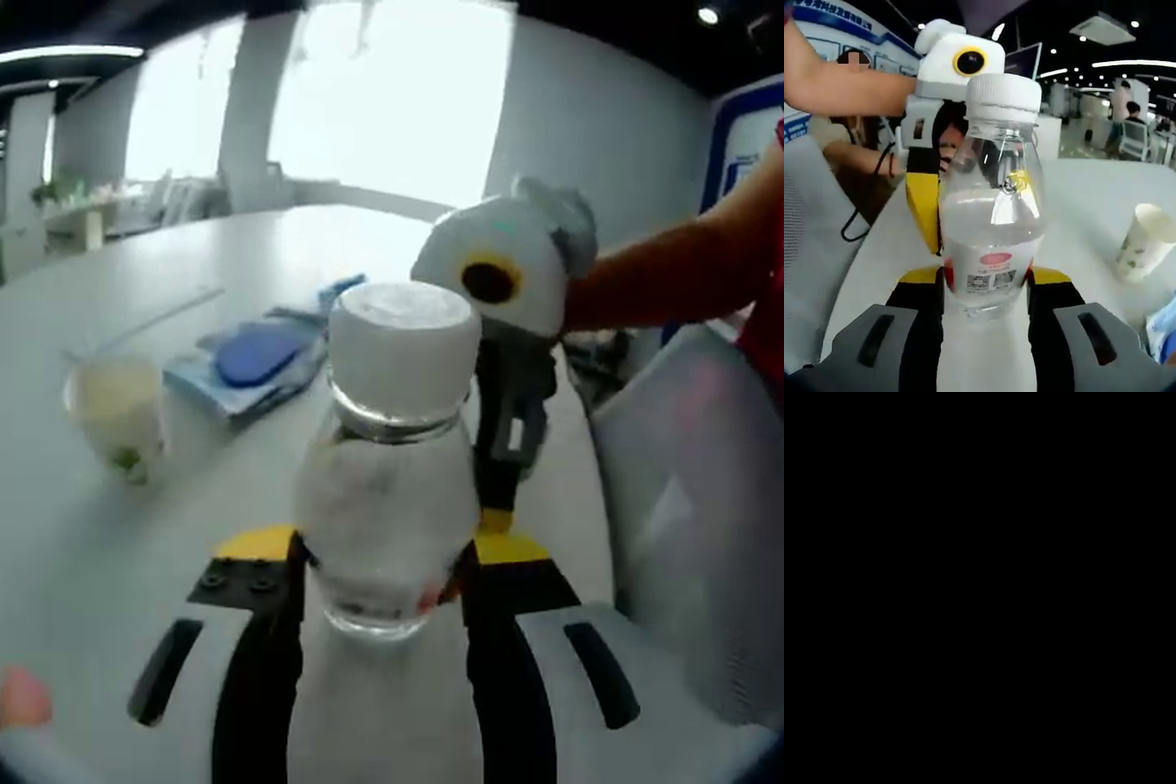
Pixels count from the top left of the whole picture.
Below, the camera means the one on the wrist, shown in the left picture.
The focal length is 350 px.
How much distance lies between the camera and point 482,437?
6.34 inches

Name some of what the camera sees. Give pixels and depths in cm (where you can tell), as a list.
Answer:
- clear water bottle [388, 490]
- packet [261, 351]: 34.5 cm
- paper cup [118, 408]
- white mesh chair [726, 525]

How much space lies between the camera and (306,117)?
204.2cm

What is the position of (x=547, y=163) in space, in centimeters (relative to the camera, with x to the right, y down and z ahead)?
(102.5, -145.7, 171.5)

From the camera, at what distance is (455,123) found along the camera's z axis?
1.821 m

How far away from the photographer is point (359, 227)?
123.6 cm

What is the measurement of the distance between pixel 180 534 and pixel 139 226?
2722mm

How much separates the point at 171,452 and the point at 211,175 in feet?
10.460

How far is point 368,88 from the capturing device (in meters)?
1.829

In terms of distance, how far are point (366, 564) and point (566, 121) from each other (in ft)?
8.424

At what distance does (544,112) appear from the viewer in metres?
1.537

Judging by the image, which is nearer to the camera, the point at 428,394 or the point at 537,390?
the point at 428,394

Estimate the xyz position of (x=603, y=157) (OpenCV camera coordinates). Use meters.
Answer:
(1.388, -1.493, 1.537)

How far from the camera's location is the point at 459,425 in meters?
0.084

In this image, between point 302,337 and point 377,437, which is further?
point 302,337

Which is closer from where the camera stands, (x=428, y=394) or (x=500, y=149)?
(x=428, y=394)

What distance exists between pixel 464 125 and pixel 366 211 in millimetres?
1012

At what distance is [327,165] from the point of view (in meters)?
2.225
